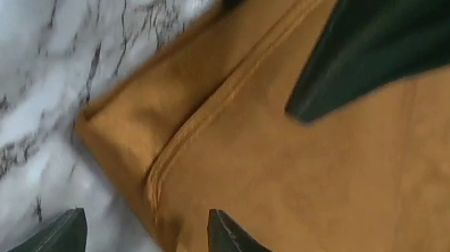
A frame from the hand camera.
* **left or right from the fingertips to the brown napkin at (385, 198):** right
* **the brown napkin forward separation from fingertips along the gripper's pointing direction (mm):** 55
